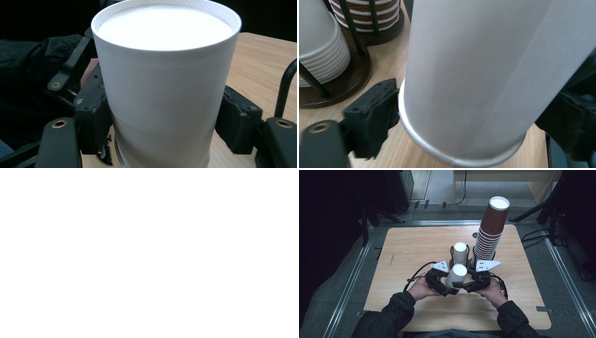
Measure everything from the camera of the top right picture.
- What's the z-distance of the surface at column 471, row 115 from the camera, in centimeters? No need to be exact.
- about 6 centimeters
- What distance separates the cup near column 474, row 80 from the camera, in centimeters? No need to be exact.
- about 5 centimeters
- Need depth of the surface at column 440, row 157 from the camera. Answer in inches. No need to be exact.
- about 3 inches
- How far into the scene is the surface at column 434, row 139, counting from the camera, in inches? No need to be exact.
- about 3 inches
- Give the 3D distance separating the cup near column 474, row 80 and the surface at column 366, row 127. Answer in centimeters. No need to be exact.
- about 5 centimeters
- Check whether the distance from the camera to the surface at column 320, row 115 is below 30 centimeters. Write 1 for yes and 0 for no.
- 1
